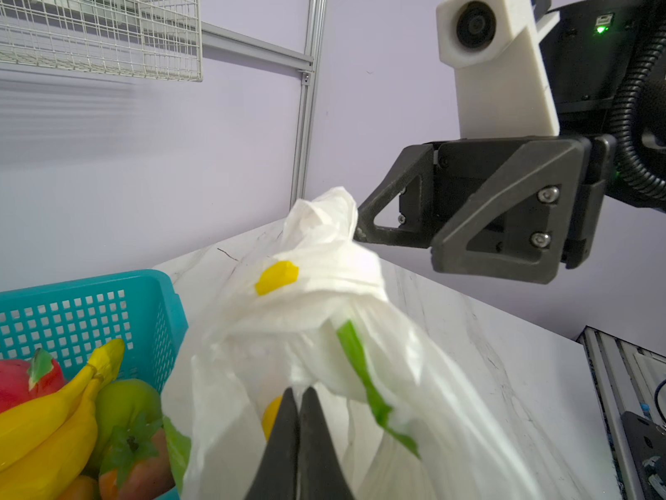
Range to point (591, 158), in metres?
0.151 m
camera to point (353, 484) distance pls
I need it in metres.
0.101 m
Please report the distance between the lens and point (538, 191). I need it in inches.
5.7 in
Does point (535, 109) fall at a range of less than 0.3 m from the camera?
yep
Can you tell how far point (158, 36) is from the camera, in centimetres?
39.1 cm
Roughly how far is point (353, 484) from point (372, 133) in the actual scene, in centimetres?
70.6 cm
